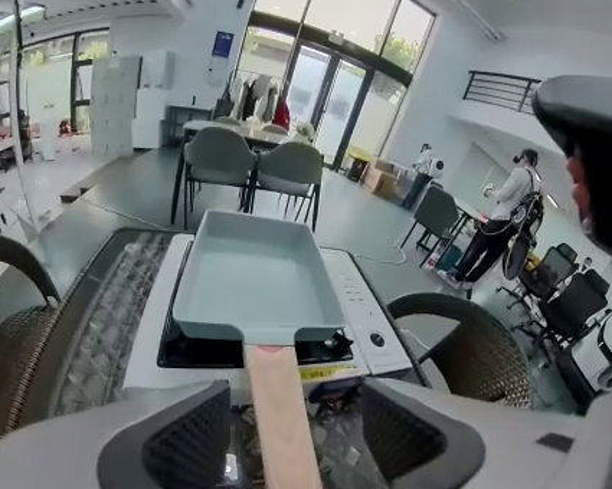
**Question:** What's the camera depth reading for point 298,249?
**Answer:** 0.35 m

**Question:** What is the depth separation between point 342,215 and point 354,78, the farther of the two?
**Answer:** 1.26 m

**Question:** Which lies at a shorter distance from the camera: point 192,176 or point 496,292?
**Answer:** point 192,176

